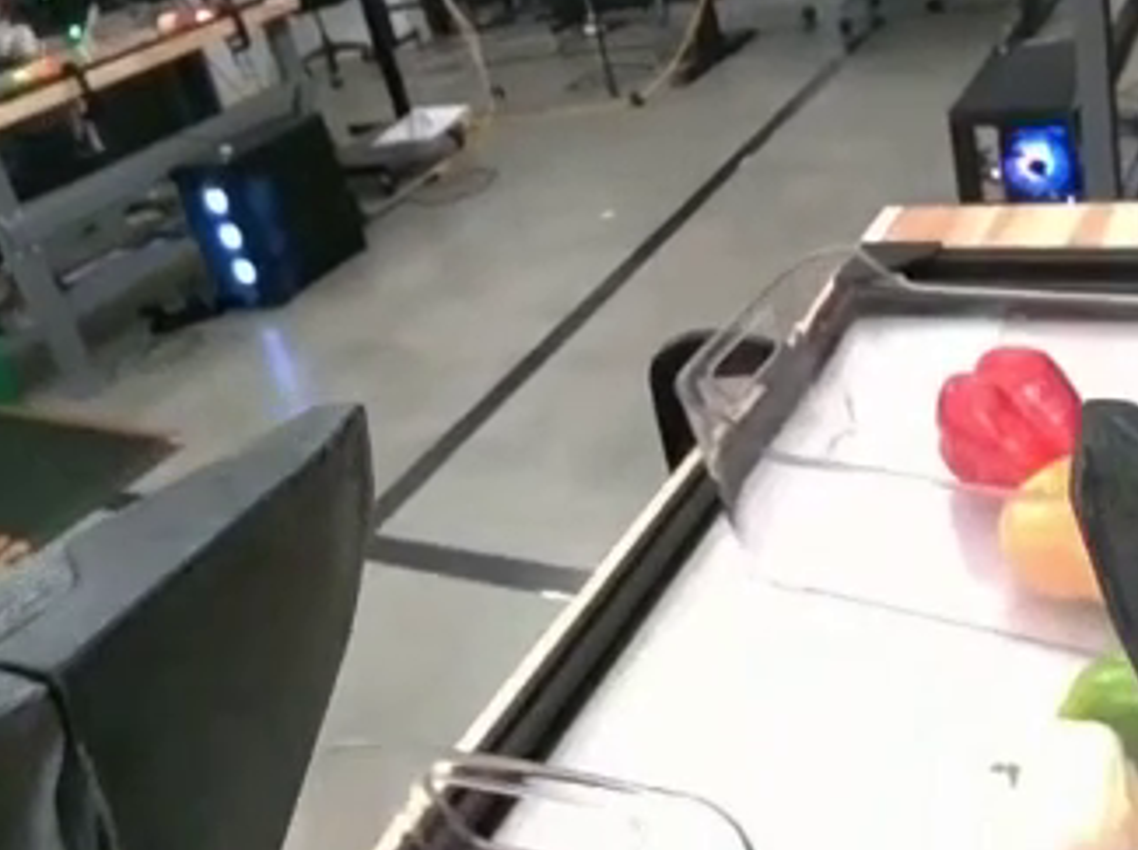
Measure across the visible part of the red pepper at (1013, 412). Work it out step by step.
Physical size ~ 7.0 cm
Edges: (943, 459), (1066, 378)
Size in pixels = sqrt((1066 - 943)**2 + (459 - 378)**2) = 147 px
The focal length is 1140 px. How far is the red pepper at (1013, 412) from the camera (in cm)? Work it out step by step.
Distance from the camera = focal length * physical size / size in pixels = 1140 * 7.0 / 147 = 54.3 cm
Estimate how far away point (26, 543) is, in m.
2.496
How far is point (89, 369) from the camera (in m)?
3.331
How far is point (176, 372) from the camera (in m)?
3.158
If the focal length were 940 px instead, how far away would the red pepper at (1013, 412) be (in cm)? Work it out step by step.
Distance from the camera = focal length * physical size / size in pixels = 940 * 7.0 / 147 = 44.8 cm
